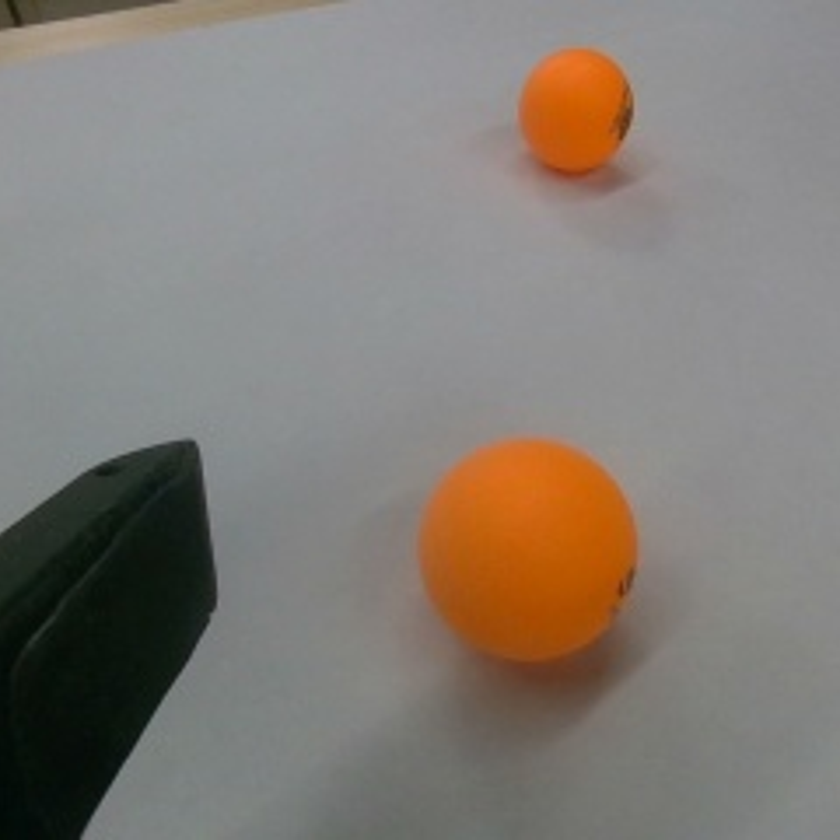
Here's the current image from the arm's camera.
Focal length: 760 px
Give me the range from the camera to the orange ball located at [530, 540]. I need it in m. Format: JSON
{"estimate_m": 0.124}
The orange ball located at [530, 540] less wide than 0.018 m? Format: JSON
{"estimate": false}
